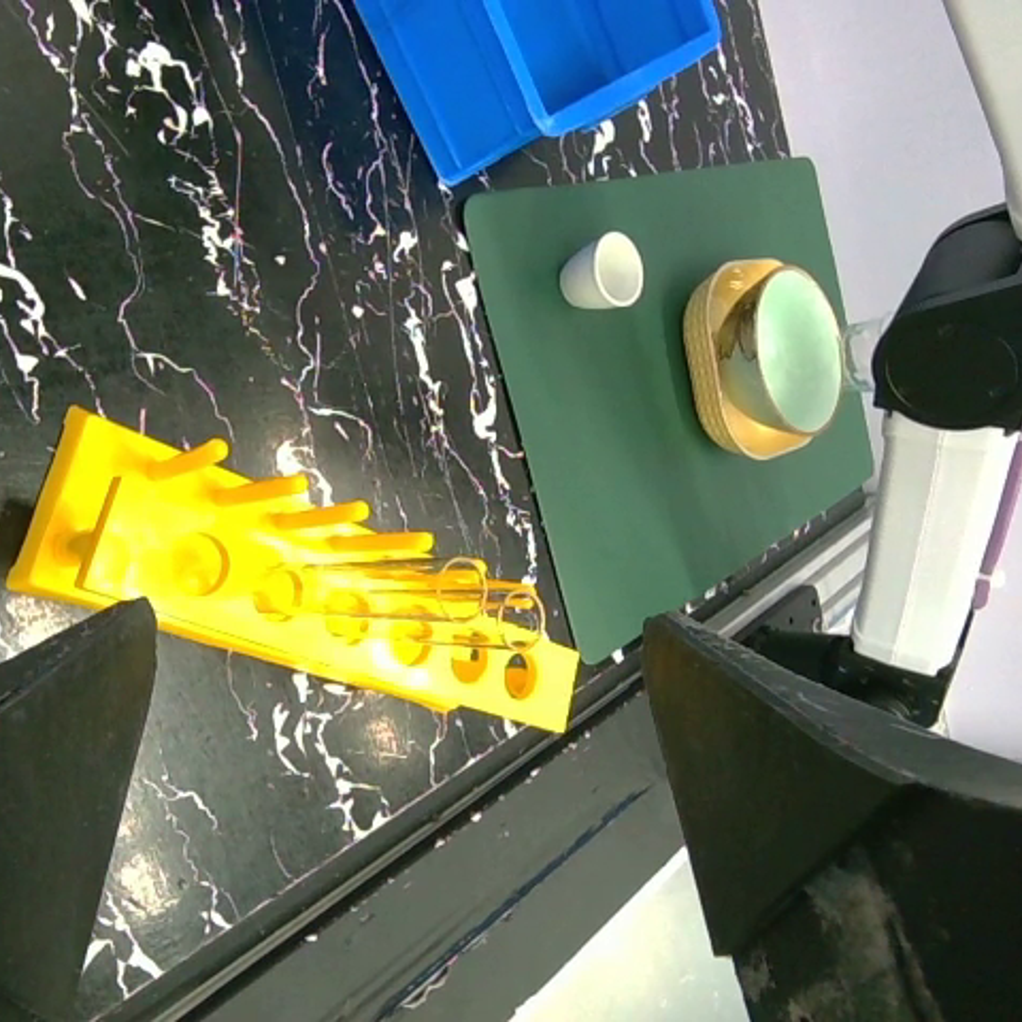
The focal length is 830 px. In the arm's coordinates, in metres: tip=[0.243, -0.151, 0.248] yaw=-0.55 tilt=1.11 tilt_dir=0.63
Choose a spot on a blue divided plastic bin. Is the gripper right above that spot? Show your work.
Blue divided plastic bin: at (492, 75)
Going straight down, the gripper lands at: (54, 611)
Error right in the picture ≈ 0.167 m
Error up in the picture ≈ 0.262 m
Picture right, in the arm's axes = (cos(yaw), sin(yaw)) = (cos(-0.55), sin(-0.55)) = (0.853, -0.523)
Picture up, in the arm's axes = (-sin(yaw), cos(yaw)) = (0.523, 0.853)
Move = error right × picture right + error up × picture up = 0.167 × (0.853, -0.523) + 0.262 × (0.523, 0.853) = (0.279, 0.136) m
Target = tip + move = (0.243, -0.151) + (0.279, 0.136) = (0.522, -0.015) m
Length of the move = √(0.279² + 0.136²) = 0.310 m
Lined up (within 0.02 m)? 0.310 ≥ 0.02, so no
